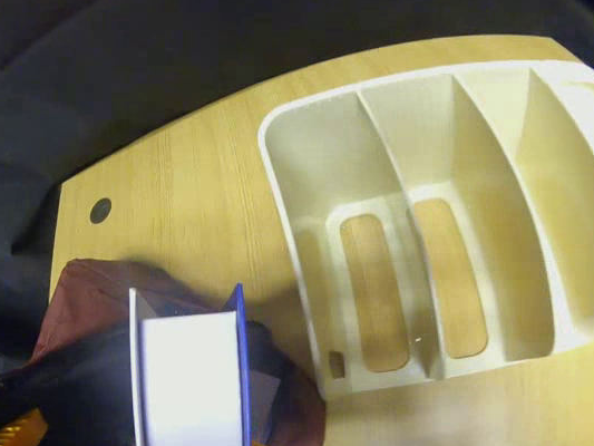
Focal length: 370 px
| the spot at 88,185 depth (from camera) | 24.6 in |
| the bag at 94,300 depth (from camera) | 13.7 in |
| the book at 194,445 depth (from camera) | 3.5 in |
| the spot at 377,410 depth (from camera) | 12.1 in |
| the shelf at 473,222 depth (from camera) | 14.2 in |
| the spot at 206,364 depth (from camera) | 4.1 in |
